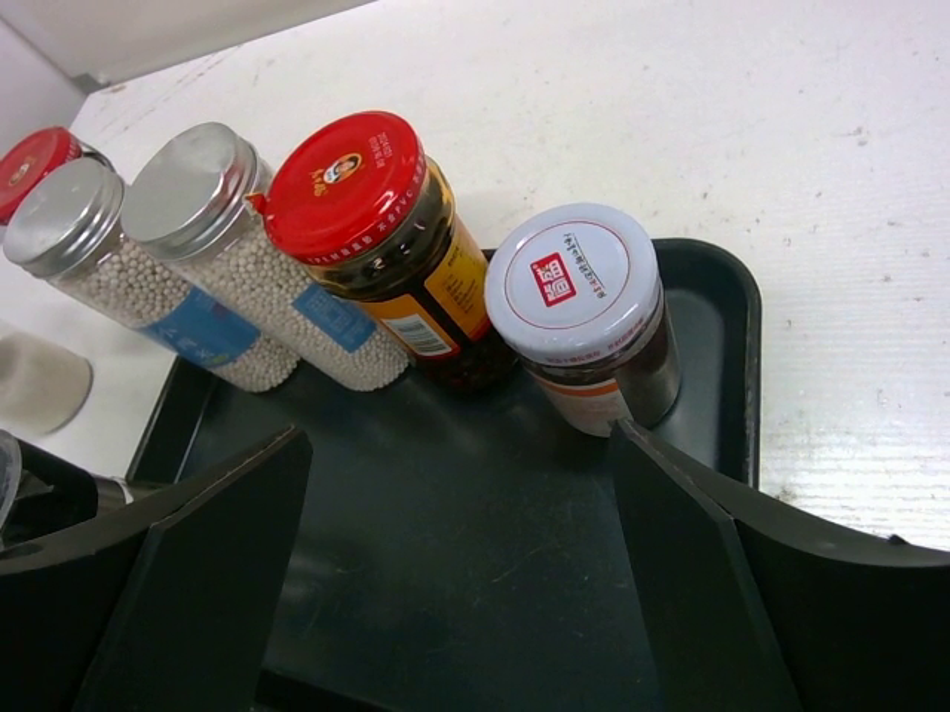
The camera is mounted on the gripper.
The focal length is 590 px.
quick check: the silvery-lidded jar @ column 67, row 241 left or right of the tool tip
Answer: Left
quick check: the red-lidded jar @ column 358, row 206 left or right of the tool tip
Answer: Left
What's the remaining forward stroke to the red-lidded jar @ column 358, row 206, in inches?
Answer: ~3.4 in
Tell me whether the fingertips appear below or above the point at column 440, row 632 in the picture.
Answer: Above
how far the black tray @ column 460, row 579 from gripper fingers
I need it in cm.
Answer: ~14.4 cm
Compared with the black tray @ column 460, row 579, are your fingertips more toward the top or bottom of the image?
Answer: Top
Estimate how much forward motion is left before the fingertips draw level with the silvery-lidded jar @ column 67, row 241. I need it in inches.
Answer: ~4.5 in
